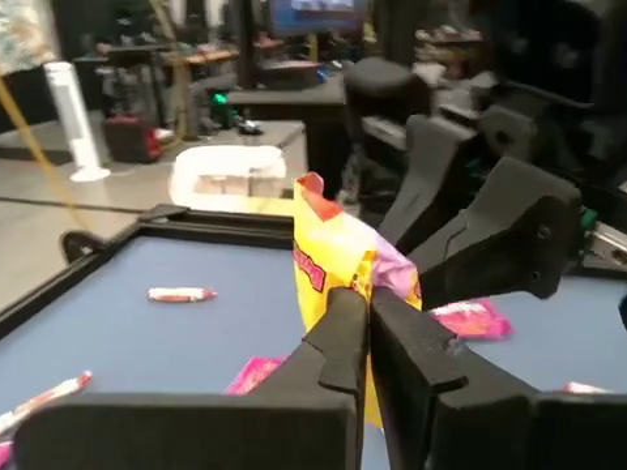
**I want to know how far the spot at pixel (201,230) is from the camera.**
around 644 mm

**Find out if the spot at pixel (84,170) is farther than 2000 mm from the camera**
yes

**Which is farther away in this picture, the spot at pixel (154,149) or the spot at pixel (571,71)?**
the spot at pixel (154,149)

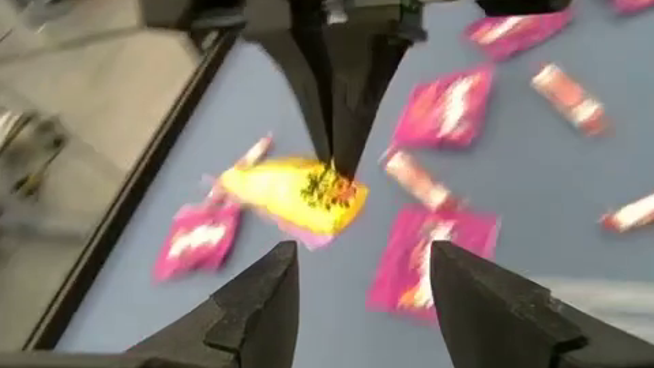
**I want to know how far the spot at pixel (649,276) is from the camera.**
around 245 mm

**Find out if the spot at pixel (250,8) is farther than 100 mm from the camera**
yes

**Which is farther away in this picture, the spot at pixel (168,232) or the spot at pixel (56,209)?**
the spot at pixel (56,209)

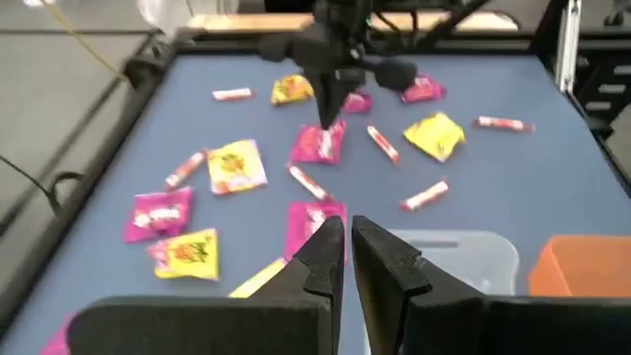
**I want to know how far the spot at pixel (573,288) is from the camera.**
around 338 mm

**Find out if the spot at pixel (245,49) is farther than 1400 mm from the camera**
no

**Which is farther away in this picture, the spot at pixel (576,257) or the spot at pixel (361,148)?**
the spot at pixel (361,148)

